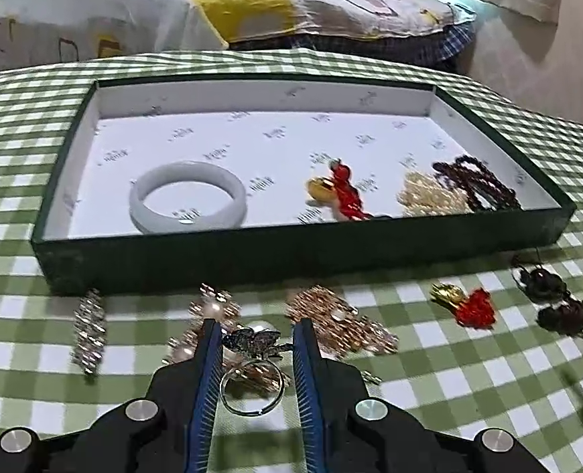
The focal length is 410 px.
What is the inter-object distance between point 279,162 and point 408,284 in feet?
0.43

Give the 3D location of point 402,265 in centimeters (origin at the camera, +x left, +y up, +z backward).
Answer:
(-6.1, -1.6, -22.2)

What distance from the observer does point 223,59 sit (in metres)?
0.52

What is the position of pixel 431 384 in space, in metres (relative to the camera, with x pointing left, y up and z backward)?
(-0.063, -0.065, -0.167)

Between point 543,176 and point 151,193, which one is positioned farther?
point 543,176

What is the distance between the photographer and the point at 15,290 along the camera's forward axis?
0.563ft

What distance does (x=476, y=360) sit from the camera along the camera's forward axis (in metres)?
0.18

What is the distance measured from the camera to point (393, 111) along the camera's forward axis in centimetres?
39.0

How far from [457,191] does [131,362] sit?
8.69 inches

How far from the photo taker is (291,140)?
31.8 cm

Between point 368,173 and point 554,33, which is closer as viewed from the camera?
point 368,173

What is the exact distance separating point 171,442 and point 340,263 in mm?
149

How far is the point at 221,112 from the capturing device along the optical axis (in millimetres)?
345

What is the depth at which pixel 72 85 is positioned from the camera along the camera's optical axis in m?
0.38

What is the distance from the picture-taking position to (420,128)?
37.6 centimetres

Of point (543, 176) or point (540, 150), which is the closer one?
point (543, 176)

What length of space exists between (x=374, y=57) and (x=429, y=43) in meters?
0.41

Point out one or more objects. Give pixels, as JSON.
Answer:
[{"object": "bangle", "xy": [188, 197]}, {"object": "butterfly ring", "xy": [252, 367]}]
